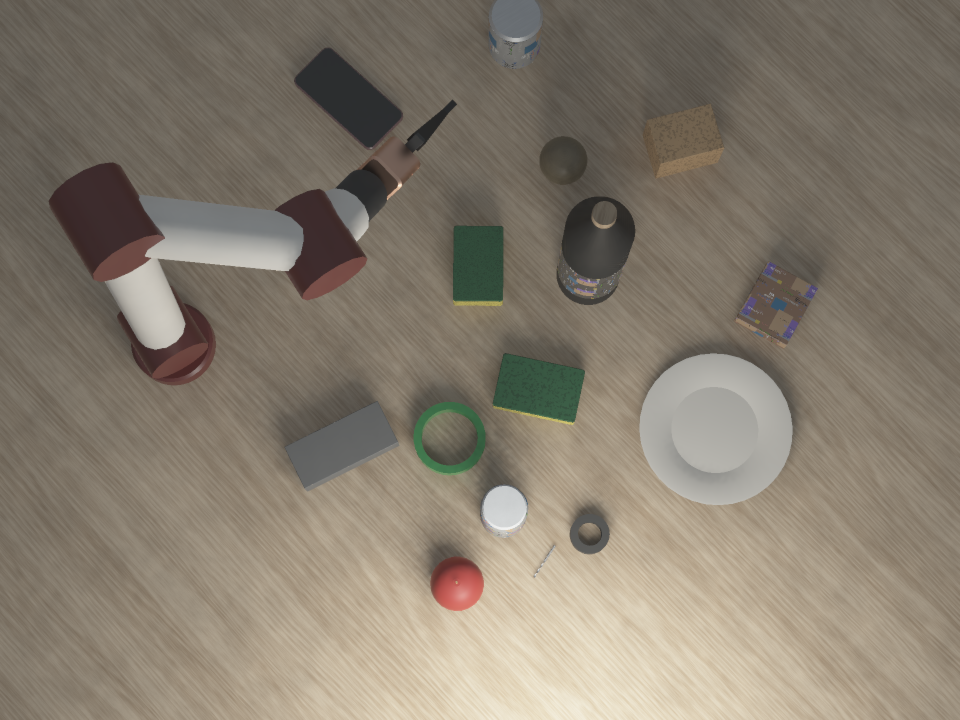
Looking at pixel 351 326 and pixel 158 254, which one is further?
pixel 351 326

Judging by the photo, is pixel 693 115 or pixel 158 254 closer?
pixel 158 254

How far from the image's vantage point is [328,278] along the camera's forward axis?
71.56 inches

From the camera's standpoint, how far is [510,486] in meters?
2.126

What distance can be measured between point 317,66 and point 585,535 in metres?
0.757

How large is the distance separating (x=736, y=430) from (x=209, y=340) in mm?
724

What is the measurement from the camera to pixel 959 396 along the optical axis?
2263mm

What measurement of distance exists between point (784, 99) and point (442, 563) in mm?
812

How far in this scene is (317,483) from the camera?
7.260ft

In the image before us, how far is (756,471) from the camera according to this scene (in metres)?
2.233

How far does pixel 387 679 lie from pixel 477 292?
20.92 inches

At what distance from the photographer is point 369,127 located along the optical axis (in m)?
2.325

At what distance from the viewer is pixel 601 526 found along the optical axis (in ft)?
7.255

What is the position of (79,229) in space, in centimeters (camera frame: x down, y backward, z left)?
(-13.2, -168.4, 40.6)

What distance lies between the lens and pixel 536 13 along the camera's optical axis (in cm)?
224.8

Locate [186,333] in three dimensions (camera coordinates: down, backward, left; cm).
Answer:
(-3.4, -214.6, 38.0)

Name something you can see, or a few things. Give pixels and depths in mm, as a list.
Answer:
- jar (503, 510): 2120 mm
- bottle (594, 249): 2038 mm
